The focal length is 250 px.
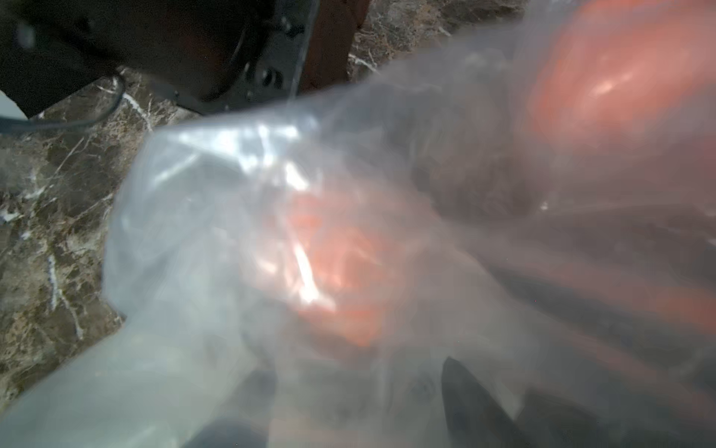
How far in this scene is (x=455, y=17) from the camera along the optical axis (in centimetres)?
22.5

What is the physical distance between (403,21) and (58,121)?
0.37 meters

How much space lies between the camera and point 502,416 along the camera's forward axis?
4.43 inches

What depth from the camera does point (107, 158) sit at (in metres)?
0.23

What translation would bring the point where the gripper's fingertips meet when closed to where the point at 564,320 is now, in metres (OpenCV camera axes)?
(0.102, -0.010, 0.027)

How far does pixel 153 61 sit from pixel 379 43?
20.9cm

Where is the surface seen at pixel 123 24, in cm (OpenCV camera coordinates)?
(-5.9, -4.9, 6.4)

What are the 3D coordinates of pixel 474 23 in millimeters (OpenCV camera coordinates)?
(104, -167, 218)

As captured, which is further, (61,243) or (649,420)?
(61,243)

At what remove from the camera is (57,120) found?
0.884 ft

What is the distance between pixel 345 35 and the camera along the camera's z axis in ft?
0.29

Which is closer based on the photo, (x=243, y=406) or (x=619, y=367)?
(x=243, y=406)

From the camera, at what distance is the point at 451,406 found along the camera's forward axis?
3.31 inches

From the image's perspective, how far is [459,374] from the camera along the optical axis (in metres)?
0.12

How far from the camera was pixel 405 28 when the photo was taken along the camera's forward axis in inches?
9.12

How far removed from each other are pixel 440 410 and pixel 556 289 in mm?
81

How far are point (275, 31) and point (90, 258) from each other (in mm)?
218

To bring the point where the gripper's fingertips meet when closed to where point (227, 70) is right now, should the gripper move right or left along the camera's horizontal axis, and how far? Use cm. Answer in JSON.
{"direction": "left", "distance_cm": 4.4}

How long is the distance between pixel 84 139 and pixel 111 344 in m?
0.21

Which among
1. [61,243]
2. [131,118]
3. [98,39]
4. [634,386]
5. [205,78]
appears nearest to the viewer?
[98,39]

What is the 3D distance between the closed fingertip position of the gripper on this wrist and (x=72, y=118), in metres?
0.38

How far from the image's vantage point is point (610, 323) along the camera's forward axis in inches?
4.68

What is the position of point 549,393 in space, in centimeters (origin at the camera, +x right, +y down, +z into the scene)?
(8.8, 6.9, 11.3)

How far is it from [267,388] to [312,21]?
11.3 centimetres

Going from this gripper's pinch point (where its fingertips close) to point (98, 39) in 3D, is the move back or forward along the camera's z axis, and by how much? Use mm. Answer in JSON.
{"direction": "back", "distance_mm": 31}

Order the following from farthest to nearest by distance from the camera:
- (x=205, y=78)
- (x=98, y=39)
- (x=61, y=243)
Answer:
(x=61, y=243)
(x=205, y=78)
(x=98, y=39)
